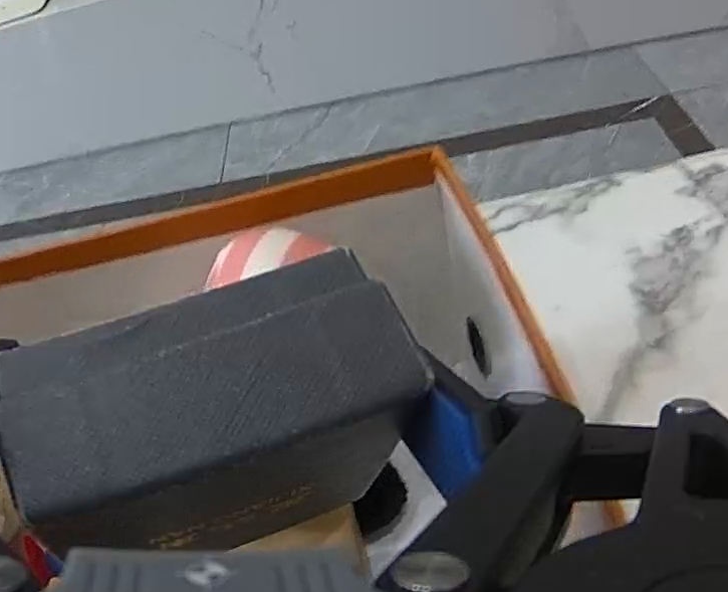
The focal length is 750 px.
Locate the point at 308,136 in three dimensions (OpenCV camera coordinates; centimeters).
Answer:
(-9.6, -28.4, 131.9)

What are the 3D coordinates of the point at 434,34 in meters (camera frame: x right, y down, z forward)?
(0.139, -0.470, 1.314)

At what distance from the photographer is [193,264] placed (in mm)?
265

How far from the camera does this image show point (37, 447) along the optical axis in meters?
0.094

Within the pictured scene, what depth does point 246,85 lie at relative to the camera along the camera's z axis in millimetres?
1363

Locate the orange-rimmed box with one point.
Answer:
(104, 240)

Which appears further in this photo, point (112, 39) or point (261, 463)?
point (112, 39)

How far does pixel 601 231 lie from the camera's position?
1.257ft

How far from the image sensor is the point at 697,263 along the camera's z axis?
1.133ft

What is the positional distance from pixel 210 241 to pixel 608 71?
1201mm

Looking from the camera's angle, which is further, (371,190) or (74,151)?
(74,151)

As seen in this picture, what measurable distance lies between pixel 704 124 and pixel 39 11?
1.220 meters

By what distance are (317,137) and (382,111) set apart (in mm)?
130

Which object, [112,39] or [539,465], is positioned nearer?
[539,465]

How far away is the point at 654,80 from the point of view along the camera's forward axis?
1.237 m

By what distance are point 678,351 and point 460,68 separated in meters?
1.142

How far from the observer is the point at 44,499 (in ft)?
0.298

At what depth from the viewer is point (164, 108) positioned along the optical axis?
138.5 cm

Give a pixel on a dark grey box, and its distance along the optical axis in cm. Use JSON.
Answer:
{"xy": [214, 394], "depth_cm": 10.4}
